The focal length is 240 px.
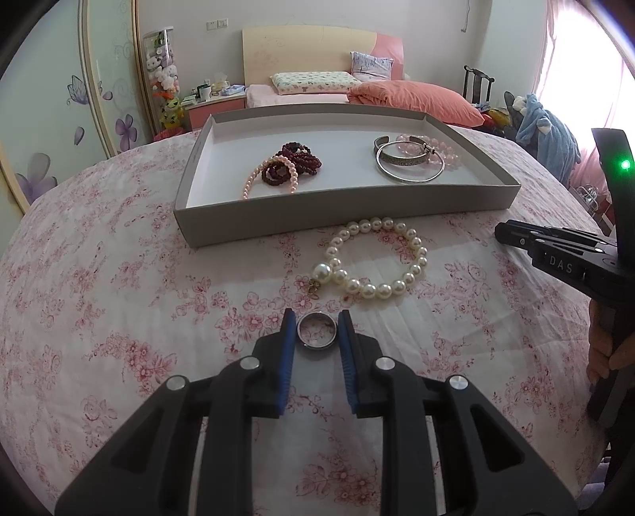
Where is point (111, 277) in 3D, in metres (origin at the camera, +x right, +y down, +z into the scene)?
(-0.154, 0.014, 0.135)

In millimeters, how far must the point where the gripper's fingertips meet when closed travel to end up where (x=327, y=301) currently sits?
14

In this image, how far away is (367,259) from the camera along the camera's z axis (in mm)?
157

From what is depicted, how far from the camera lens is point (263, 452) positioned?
8.3cm

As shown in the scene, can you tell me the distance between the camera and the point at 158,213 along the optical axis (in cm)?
17.9

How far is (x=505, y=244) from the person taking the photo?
176 mm

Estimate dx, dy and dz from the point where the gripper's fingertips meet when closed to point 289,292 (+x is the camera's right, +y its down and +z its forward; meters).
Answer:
(-0.015, -0.015, 0.009)

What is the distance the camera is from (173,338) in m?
0.114

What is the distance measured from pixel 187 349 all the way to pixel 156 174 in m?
0.214

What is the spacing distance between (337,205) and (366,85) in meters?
1.356

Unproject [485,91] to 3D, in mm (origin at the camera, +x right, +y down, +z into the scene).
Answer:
(1819, -1806, 1671)

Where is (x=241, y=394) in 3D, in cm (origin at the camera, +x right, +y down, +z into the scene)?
(-2.3, 4.1, 6.3)

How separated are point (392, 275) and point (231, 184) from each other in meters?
0.156

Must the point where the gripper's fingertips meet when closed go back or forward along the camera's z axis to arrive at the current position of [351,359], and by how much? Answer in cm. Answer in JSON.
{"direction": "back", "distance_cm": 5.1}

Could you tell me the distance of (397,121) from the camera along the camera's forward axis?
1.021 feet

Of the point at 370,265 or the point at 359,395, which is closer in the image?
the point at 359,395

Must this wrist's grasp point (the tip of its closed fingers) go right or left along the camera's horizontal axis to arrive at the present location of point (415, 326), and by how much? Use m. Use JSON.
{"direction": "right", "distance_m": 0.057}

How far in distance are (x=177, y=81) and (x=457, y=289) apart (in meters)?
2.188

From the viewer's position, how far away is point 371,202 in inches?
6.31

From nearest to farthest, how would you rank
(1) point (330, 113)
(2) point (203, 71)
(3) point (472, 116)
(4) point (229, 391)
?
(4) point (229, 391) < (1) point (330, 113) < (3) point (472, 116) < (2) point (203, 71)

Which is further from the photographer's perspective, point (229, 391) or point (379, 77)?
point (379, 77)

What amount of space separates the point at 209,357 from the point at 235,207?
3.39 inches

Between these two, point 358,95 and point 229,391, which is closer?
point 229,391

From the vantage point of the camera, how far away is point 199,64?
52.39 inches

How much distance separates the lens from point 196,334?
0.118 m

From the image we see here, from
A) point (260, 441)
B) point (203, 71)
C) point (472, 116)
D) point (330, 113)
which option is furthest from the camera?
point (203, 71)

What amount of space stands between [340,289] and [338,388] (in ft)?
0.188
